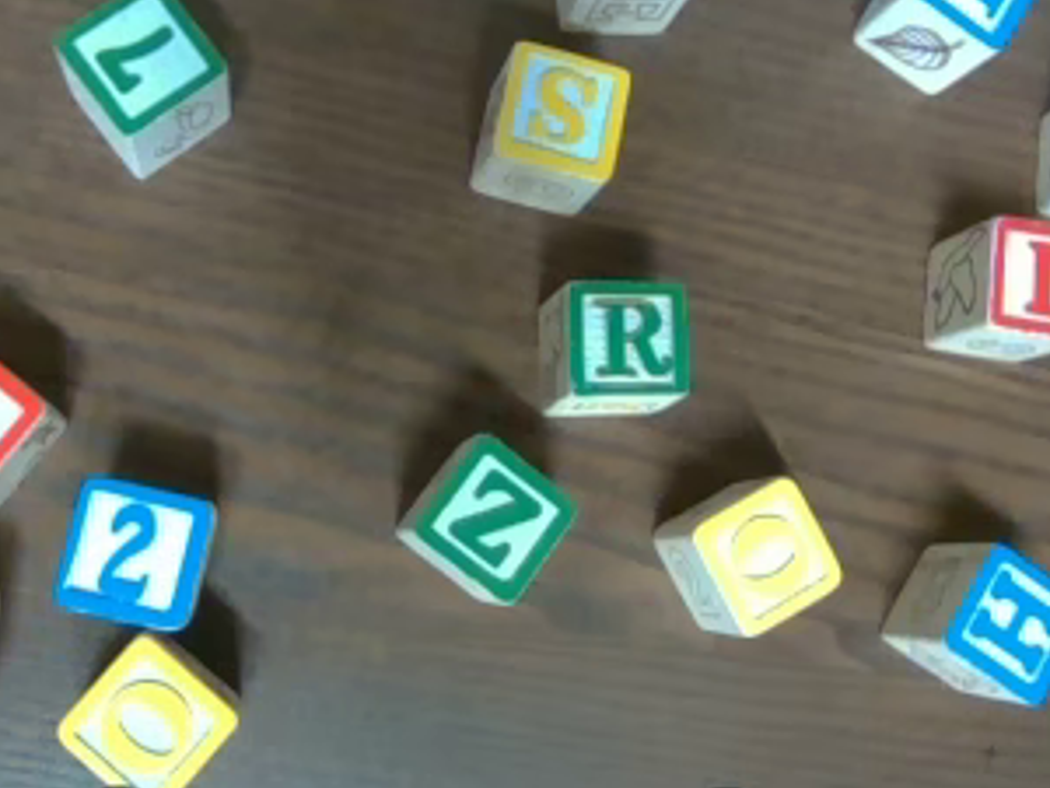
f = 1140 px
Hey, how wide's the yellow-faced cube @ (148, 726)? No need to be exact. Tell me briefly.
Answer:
The yellow-faced cube @ (148, 726): about 3 centimeters.
